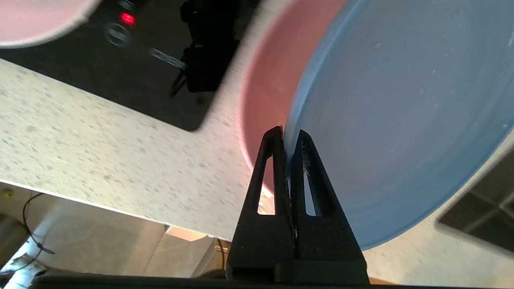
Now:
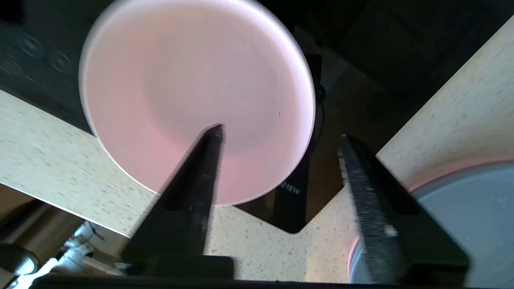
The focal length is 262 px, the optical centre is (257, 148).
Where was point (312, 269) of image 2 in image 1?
[233, 185]
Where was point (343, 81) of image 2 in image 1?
out of view
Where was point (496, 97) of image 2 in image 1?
out of view
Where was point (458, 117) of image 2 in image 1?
out of view
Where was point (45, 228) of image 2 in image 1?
out of view
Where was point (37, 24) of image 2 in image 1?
out of view
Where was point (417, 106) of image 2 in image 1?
out of view
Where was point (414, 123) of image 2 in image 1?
out of view
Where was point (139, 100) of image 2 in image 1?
out of view
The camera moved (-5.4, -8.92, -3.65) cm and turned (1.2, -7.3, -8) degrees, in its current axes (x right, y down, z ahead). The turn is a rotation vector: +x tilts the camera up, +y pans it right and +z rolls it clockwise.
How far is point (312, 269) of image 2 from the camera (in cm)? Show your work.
In image 1: (233, 185)
Lens distortion: small
With the camera's turn undone = (233, 185) rotated by (-1.2, 7.3, 8) degrees = (261, 189)
Disparity in y = 189 - 269 = -80 px
Pixels from centre = 189 - 148 = 41 px
Depth = (focal length * move down - pixels from centre * move ahead) / disparity = (262 * (-8.92) - 41 * (-3.65)) / (-80) = (-2337.04 - (-149.65)) / (-80) = -2187.39 / (-80) = 27.3 cm
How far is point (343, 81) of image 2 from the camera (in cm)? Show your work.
In image 1: out of view, so can't triangulate
Depth ~ 17.7 cm
